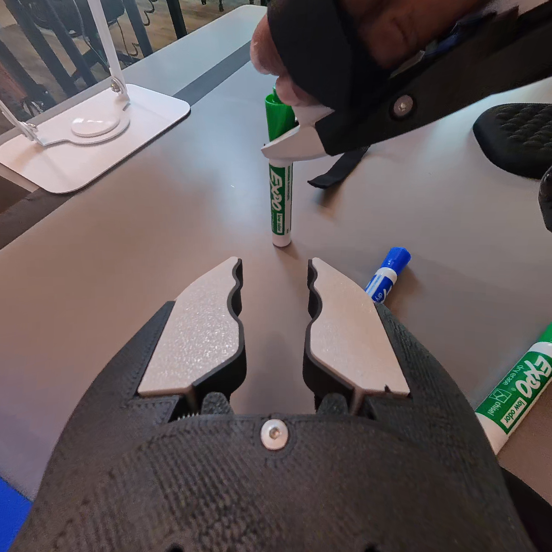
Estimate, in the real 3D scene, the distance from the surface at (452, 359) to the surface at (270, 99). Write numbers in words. Two hundred thirteen millimetres
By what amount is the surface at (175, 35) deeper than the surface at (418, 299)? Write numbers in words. Two thousand two hundred thirty-eight millimetres
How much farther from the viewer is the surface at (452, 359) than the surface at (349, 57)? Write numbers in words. Ninety-nine millimetres
